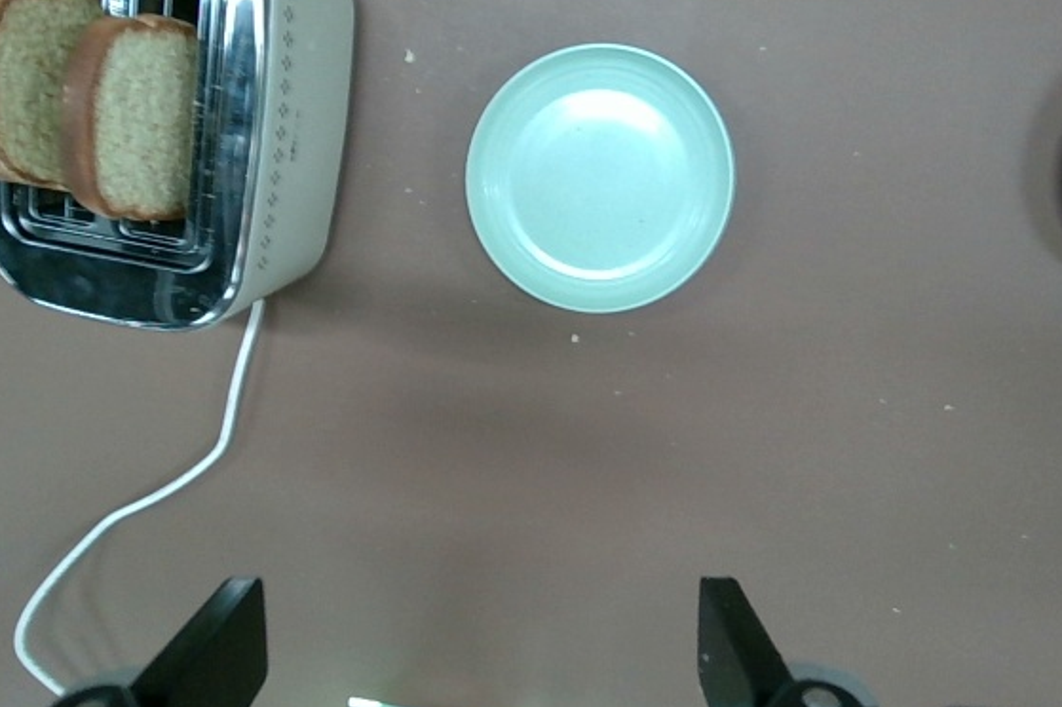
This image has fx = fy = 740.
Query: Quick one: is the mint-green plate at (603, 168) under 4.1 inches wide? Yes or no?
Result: No.
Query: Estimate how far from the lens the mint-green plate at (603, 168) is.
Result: 563 millimetres from the camera.
